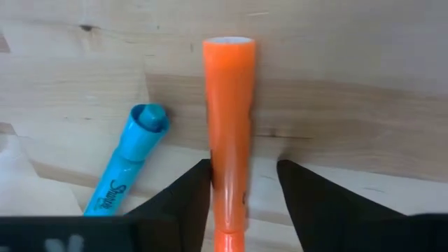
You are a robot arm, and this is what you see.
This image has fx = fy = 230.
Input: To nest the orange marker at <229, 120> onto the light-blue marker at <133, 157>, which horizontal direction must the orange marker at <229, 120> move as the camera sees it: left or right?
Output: left
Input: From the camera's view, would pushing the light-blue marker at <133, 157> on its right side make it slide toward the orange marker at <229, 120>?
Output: no
